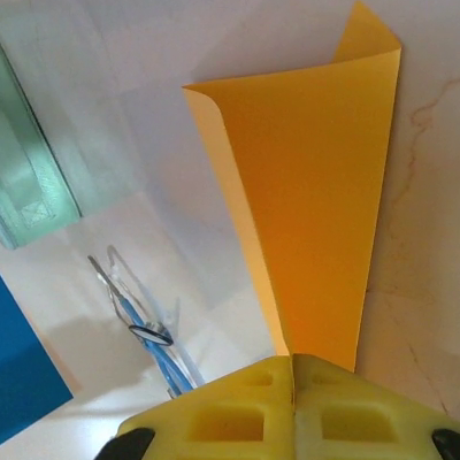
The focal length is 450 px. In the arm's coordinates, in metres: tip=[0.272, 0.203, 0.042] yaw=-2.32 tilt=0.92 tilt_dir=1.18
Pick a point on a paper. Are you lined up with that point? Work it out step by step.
Paper: at (296, 139)
Where the gripper would land if lowered straight down: (395, 301)
Offset right in the picture ≈ -0.023 m
Offset up in the picture ≈ 0.040 m
Picture right, in the arm's axes = (cos(yaw), sin(yaw)) = (cos(-2.32), sin(-2.32)) = (-0.681, -0.732)
Picture up, in the arm's axes = (-sin(yaw), cos(yaw)) = (0.732, -0.681)
Move = offset right × picture right + offset up × picture up = -0.023 × (-0.681, -0.732) + 0.040 × (0.732, -0.681) = (0.045, -0.010) m
Target = tip + move = (0.272, 0.203) + (0.045, -0.010) = (0.317, 0.193) m
Length of the move = √(0.045² + (-0.010)²) = 0.046 m
Lined up (within 0.02 m)? 0.046 ≥ 0.02, so no
